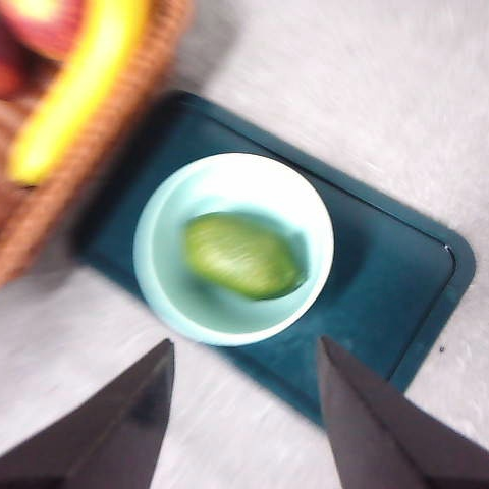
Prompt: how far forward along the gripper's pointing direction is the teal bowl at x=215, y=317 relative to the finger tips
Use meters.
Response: About 0.158m.

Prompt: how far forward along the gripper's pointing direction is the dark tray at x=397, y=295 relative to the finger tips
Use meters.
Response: About 0.174m.

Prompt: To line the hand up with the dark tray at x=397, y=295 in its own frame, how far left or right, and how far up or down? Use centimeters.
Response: You'd move 10.4cm to the right and 7.5cm down.

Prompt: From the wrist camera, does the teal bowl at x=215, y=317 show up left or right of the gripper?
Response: It's left for the teal bowl at x=215, y=317.

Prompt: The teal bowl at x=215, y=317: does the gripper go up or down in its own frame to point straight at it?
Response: It's down in the gripper's frame.

